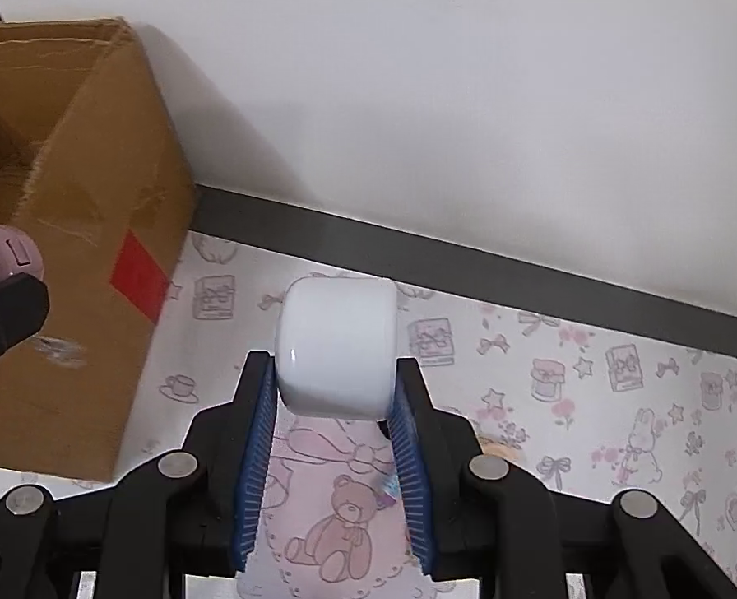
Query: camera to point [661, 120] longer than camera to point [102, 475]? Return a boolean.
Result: False
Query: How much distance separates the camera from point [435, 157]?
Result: 0.357 m
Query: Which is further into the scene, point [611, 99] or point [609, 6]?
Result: Point [611, 99]
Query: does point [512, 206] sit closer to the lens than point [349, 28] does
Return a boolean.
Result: False
